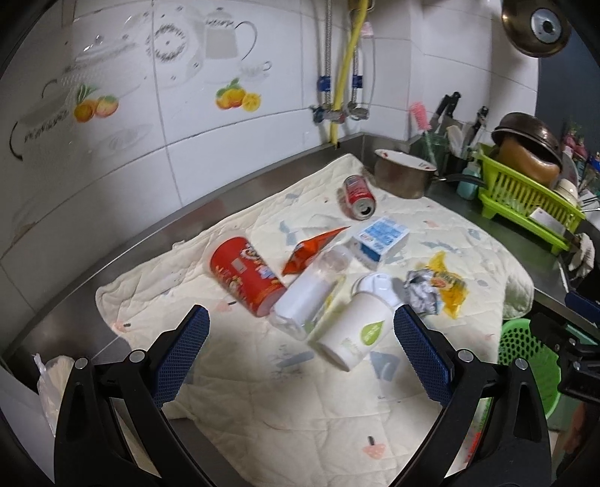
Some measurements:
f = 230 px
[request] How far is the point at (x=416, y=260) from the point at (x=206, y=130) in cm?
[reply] Approximately 43.4 centimetres.
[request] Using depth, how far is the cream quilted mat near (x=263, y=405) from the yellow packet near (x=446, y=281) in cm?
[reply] Approximately 29.6 centimetres.
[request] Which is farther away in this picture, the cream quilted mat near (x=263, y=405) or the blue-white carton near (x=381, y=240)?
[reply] The blue-white carton.
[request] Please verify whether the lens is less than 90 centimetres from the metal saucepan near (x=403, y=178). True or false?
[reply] True.
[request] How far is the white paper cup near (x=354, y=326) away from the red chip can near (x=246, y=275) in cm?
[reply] Approximately 15.1 centimetres.
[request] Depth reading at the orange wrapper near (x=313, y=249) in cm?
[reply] Approximately 30.2 centimetres.
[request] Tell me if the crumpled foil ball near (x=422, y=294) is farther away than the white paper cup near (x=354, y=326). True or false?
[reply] True.
